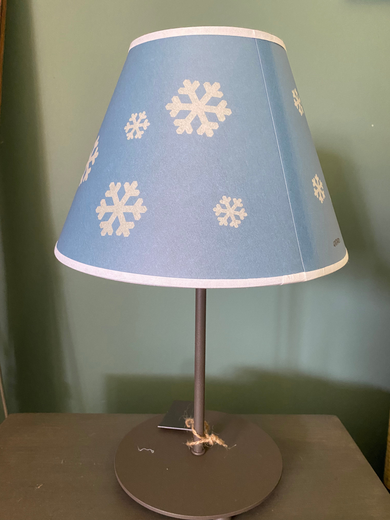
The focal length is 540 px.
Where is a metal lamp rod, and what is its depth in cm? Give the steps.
Pixel: (199, 367)
Opposite edges: (199, 454), (200, 289)
Apparent size = sqrt((200 - 199)**2 + (454 - 289)**2) = 165 px
Physical size ~ 19.2 cm
Distance = focal length * physical size / apparent size = 540 * 19.2 / 165 = 62.8 cm
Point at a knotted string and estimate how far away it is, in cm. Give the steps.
Pixel: (205, 436)
Opposite edges: (185, 425), (226, 447)
Apparent size = sqrt((226 - 185)**2 + (447 - 425)**2) = 47 px
Physical size ~ 5.7 cm
Distance = focal length * physical size / apparent size = 540 * 5.7 / 47 = 65.5 cm
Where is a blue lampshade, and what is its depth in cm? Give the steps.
Pixel: (205, 170)
Opposite edges: (182, 285), (232, 29)
Apparent size = sqrt((232 - 182)**2 + (285 - 29)**2) = 261 px
Physical size ~ 22.2 cm
Distance = focal length * physical size / apparent size = 540 * 22.2 / 261 = 45.9 cm
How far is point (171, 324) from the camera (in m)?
0.898
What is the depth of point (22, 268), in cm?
88.1
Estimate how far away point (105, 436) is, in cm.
72.2
